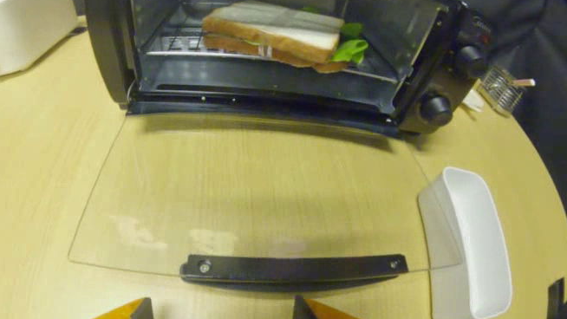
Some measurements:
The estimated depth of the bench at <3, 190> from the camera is 0.15 meters.
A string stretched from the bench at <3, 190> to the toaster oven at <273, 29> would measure 0.27 meters.
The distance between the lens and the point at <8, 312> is 0.09 meters.
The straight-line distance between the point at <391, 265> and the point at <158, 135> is 0.22 meters.
